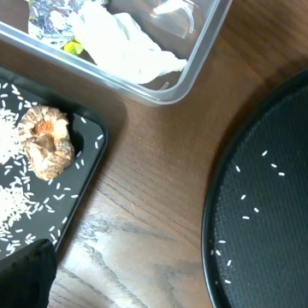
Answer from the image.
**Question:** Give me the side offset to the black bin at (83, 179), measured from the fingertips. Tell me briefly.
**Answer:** For the black bin at (83, 179): 0.098 m to the left.

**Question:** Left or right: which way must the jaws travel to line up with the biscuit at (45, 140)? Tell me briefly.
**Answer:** The biscuit at (45, 140)? left.

